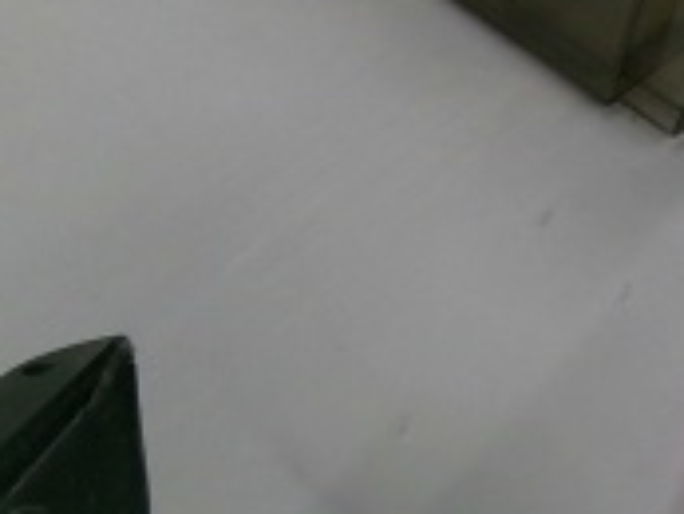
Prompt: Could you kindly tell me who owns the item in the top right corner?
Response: I'm afraid the photo can't tell me who owns it.

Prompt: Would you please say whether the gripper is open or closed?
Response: I can't be sure, as only one dark finger is visible at the lower left edge.

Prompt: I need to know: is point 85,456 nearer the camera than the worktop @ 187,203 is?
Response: yep

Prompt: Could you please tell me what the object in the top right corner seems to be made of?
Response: Dark, see-through plastic

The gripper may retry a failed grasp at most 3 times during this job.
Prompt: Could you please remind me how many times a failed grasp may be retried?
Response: A failed grasp may be retried at most 3 times.

